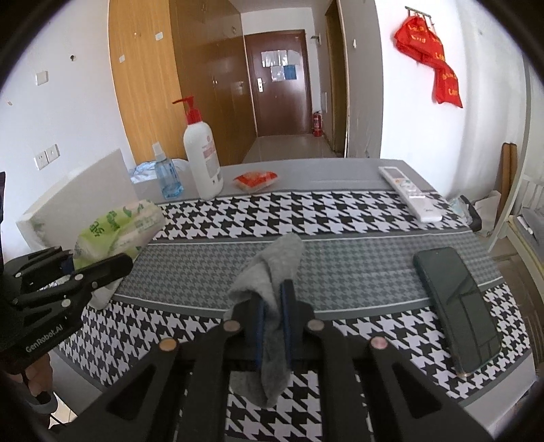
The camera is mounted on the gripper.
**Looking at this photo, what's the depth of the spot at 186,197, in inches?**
The depth is 16.0in.

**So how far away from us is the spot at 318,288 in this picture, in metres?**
Depth: 0.209m.

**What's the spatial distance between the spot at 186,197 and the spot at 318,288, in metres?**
approx 0.327m

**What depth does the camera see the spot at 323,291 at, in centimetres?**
It's roughly 20.5cm from the lens.

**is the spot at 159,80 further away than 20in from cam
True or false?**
True.

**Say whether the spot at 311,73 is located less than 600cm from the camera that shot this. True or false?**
True.

